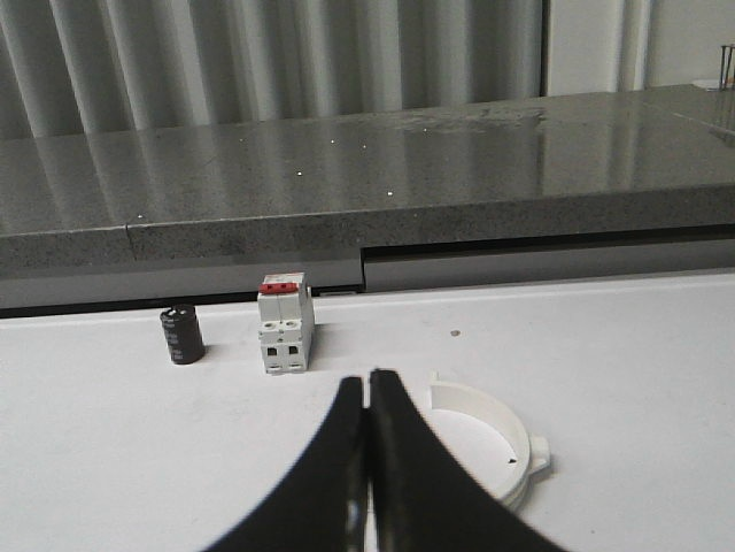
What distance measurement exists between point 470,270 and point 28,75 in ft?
3.19

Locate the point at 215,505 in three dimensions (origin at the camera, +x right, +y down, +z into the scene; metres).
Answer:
(-0.093, 0.151, 0.355)

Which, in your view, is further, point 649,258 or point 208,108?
point 208,108

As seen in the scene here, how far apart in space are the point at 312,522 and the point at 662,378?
0.44 meters

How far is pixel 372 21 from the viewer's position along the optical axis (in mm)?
1029

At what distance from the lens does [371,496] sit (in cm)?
9.8

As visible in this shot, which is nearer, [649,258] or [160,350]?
[160,350]

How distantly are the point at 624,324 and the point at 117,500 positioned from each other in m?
0.42

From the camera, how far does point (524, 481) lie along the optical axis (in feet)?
1.10

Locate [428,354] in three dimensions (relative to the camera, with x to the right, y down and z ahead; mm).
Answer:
(56, 79, 485)

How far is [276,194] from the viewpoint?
62.2 centimetres

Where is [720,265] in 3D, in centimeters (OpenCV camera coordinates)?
(36.5, 0.3, 58.4)

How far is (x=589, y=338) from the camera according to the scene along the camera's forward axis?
0.49 metres

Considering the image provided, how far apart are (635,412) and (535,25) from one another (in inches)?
33.31

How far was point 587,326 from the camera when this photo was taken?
0.51 metres

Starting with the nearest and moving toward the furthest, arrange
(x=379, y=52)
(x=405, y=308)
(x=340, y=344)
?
1. (x=340, y=344)
2. (x=405, y=308)
3. (x=379, y=52)

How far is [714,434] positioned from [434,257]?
29.4 cm

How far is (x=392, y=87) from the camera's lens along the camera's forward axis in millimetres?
1062

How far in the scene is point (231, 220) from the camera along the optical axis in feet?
1.82

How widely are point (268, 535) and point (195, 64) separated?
43.96 inches

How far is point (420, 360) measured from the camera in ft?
1.57

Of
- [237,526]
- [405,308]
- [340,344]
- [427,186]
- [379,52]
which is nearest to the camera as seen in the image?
[237,526]

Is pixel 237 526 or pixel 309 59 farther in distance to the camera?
pixel 309 59
